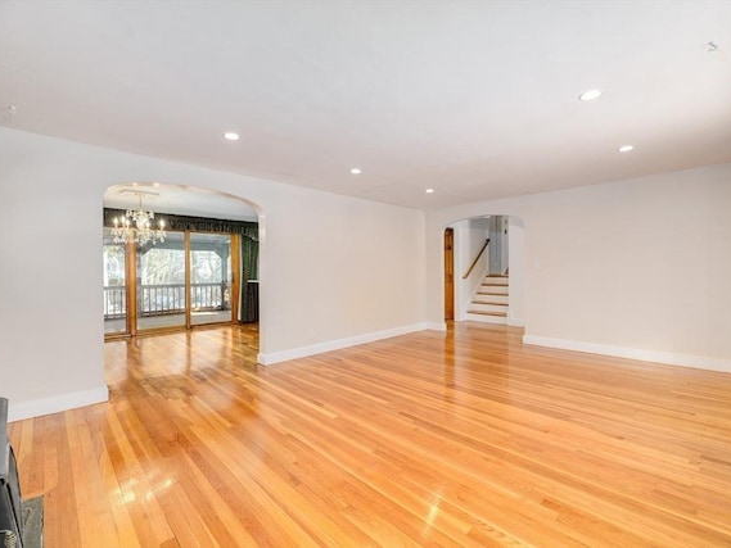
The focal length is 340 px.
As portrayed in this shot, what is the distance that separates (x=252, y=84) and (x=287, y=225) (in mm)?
2735

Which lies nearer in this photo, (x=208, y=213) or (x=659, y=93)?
(x=659, y=93)

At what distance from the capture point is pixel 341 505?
6.10ft

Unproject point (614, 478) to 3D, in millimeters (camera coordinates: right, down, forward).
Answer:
(1525, 1247, 2021)

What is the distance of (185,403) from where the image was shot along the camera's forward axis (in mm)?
3340

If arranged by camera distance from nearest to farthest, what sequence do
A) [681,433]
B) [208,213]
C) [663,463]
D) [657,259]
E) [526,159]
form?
[663,463]
[681,433]
[526,159]
[657,259]
[208,213]

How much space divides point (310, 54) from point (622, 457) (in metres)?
3.20

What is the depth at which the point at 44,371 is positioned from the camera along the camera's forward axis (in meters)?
3.13

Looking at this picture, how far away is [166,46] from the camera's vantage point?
5.98 ft

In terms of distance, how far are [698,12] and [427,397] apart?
126 inches

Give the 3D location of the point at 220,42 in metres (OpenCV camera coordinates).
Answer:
(-0.75, -1.20, 1.78)

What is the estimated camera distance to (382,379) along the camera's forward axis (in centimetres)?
398

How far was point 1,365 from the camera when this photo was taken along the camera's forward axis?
2.94 meters

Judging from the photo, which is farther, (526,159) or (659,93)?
(526,159)

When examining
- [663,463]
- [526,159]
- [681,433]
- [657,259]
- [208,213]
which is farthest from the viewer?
[208,213]

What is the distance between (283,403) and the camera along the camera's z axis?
3.29 metres

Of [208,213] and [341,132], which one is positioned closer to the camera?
[341,132]

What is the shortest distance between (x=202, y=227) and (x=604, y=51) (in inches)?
298

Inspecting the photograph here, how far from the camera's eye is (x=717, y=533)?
5.18 feet

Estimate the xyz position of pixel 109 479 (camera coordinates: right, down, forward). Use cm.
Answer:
(-157, 127, 214)

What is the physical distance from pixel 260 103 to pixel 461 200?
438 cm

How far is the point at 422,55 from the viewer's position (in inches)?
73.5

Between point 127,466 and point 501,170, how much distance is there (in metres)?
4.47
